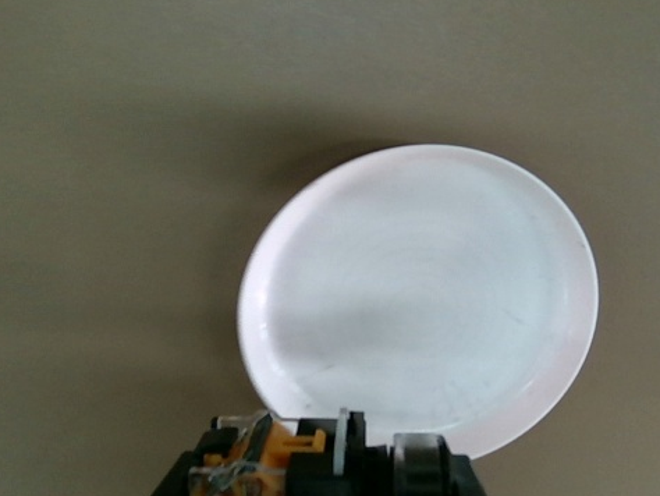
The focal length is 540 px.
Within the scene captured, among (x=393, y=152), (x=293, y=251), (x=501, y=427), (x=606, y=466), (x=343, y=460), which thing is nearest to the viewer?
(x=343, y=460)

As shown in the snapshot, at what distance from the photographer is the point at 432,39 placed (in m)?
0.248

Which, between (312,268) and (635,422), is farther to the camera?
(635,422)

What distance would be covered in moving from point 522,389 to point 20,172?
11.20 inches

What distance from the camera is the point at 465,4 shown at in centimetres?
24.3

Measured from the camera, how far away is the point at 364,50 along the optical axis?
0.250 meters

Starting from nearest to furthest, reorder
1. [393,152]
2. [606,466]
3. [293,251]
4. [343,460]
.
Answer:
[343,460] < [393,152] < [293,251] < [606,466]

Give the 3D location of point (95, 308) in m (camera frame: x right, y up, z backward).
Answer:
(-0.123, -0.032, -0.290)

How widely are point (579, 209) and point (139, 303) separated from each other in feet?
0.772

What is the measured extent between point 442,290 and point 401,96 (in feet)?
0.334

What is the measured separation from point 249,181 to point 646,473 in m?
0.308

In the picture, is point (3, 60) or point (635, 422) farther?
point (635, 422)

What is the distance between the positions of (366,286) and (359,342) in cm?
3.3

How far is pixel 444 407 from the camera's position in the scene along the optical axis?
0.310 metres

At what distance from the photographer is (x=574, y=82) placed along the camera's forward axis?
0.831ft

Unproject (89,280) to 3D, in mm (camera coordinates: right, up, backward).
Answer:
(-123, -17, -285)

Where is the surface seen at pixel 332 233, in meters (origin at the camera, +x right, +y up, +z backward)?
(0.001, 0.007, -0.275)

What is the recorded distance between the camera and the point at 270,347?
0.288 m

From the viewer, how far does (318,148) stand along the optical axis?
26.4cm

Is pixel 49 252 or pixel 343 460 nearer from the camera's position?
pixel 343 460

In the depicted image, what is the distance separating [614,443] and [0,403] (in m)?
0.366

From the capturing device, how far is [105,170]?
0.267 meters

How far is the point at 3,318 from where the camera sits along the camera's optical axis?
291mm
